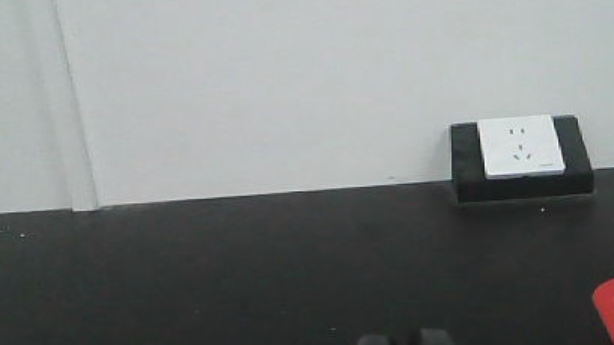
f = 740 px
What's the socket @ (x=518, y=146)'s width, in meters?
Approximately 0.086 m

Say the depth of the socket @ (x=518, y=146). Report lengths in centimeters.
Approximately 83.2 cm

